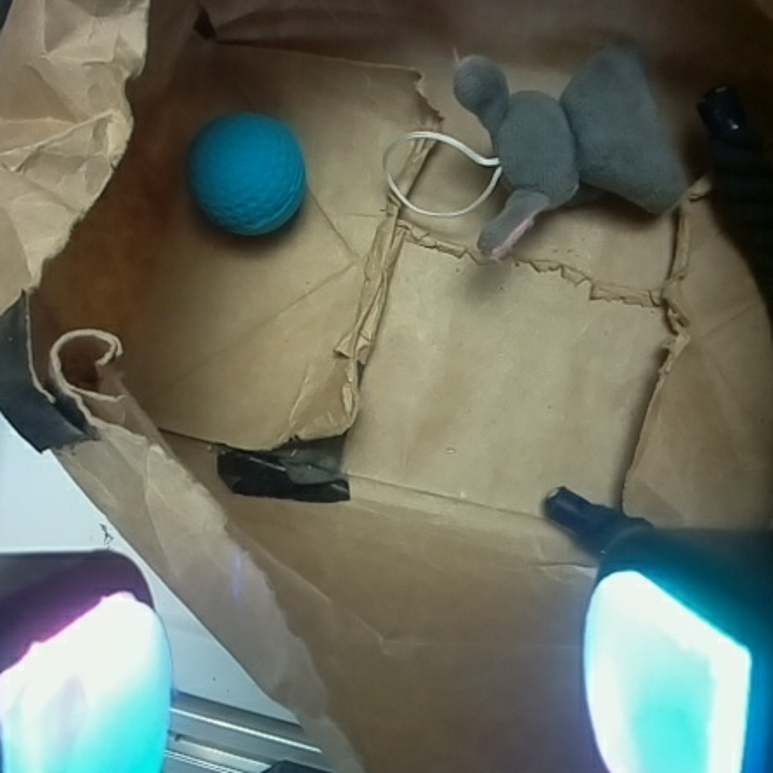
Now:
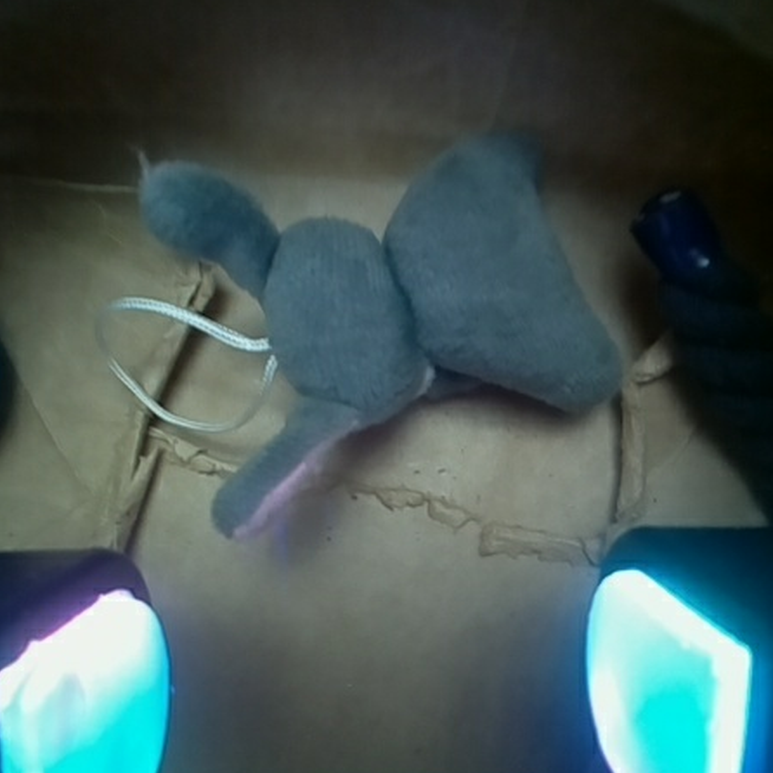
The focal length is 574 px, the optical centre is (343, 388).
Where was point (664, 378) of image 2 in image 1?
[705, 197]
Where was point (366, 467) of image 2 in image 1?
[526, 247]
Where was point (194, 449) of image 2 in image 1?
[423, 233]
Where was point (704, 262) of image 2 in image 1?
[735, 127]
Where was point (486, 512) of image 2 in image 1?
[594, 275]
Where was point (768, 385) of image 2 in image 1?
[762, 198]
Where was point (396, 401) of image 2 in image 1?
[566, 194]
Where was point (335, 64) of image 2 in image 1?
out of view
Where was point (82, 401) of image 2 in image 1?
[351, 202]
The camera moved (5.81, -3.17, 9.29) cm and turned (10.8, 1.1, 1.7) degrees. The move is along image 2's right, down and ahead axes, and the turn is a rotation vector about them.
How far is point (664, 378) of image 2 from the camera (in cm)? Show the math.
Match in image 1: (705, 197)
Lens distortion: too large to triangulate
Depth ≈ 11.8 cm
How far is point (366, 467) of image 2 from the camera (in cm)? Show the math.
Match in image 1: (526, 247)
Lens distortion: small
Without the rotation = (526, 247) rotated by (-10.8, -1.1, -1.7) degrees = (506, 353)
Disparity in x = 506 - 366 = 140 px
Pixels from centre = 506 - 343 = 163 px
Depth = (focal length · move right - pixels from centre · move ahead) / disparity = (574 · 5.81 - 163 · 9.29) / 140 = (3334.94 - 1514.27) / 140 = 1820.67 / 140 = 13.0 cm
